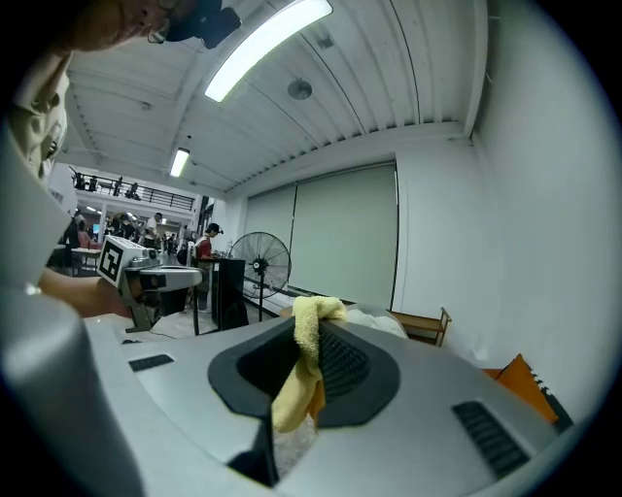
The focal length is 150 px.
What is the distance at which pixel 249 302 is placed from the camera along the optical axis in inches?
117.64

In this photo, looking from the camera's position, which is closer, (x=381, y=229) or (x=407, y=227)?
(x=407, y=227)

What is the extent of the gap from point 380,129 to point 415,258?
165.4cm

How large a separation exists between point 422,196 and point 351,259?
1.157 m

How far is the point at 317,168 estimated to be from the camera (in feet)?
6.996

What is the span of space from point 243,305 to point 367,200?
2201 millimetres

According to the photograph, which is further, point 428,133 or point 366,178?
point 366,178

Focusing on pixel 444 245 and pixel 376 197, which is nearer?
pixel 444 245

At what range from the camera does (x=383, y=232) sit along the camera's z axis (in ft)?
5.661

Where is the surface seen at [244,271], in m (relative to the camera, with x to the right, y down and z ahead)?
(-0.912, 0.350, 1.877)

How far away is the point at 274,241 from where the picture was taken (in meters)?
1.603

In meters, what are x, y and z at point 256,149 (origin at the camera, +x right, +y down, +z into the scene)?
(-0.938, -1.623, 2.139)

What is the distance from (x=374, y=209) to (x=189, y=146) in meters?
3.160

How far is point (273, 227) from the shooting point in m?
2.936

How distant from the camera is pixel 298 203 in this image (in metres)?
2.579

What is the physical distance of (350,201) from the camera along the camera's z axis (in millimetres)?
2017

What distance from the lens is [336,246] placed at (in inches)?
82.42
